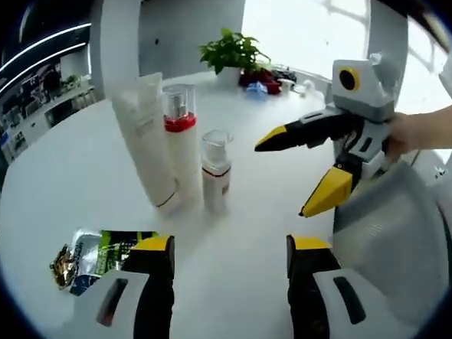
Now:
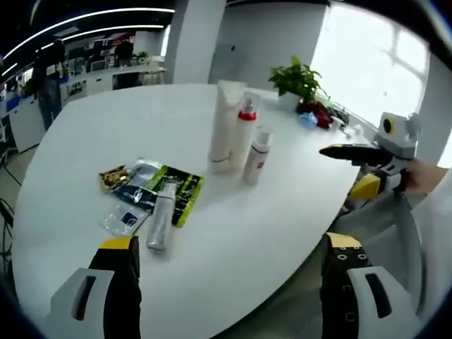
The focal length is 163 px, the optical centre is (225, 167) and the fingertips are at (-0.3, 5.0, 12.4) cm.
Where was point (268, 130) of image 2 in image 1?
[220, 140]
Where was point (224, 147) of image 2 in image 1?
[165, 181]
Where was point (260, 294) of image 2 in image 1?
out of view
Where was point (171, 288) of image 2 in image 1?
out of view
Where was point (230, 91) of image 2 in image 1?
[136, 98]
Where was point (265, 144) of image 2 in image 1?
[223, 161]
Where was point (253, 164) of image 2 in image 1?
[215, 189]
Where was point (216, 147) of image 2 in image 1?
[152, 189]
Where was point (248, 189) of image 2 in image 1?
[220, 222]
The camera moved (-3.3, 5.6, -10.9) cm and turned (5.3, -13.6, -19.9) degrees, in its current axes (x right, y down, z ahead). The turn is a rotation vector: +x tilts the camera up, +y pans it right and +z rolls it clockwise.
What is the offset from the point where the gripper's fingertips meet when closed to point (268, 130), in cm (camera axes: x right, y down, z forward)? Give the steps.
Match in image 1: (220, 140)
Lens distortion: small
With the camera's turn undone = (220, 140) rotated by (-5.3, 13.6, 19.9) degrees = (265, 161)
Parallax in y = 161 - 130 = 31 px
Pixels from centre = 161 - 167 = -6 px
Depth = (focal length · move down - pixels from centre · move ahead) / parallax = (163 · 5.6 - (-6) · (-10.9)) / 31 = (912.8 - 65.4) / 31 = 847.4 / 31 = 27.3 cm
Right of the camera ≈ 7.6 cm
Down from the camera ≈ -6.6 cm
Offset = (right, down, depth) - fingertips = (7.6, -6.6, 27.3) - (-0.3, 5.0, 12.4) = (7.9, -11.6, 14.9) cm
Between the fingers? no
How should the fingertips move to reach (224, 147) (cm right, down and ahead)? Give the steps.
Match in image 1: (165, 181)
Lens distortion: small
With the camera's turn undone = (165, 181) rotated by (-5.3, 13.6, 19.9) degrees = (202, 181)
Parallax in y = 181 - 147 = 34 px
Pixels from centre = 181 - 167 = 14 px
Depth = (focal length · move down - pixels from centre · move ahead) / parallax = (163 · 5.6 - 14 · (-10.9)) / 34 = (912.8 - (-152.6)) / 34 = 1065.4 / 34 = 31.3 cm
Right of the camera ≈ -0.1 cm
Down from the camera ≈ -4.0 cm
Offset = (right, down, depth) - fingertips = (-0.1, -4.0, 31.3) - (-0.3, 5.0, 12.4) = (0.2, -9.0, 18.9) cm
Between the fingers? no
